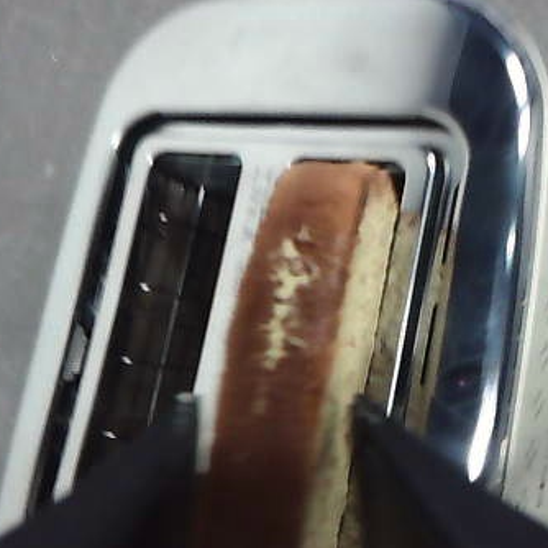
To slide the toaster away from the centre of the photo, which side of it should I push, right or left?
left

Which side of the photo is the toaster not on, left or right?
left

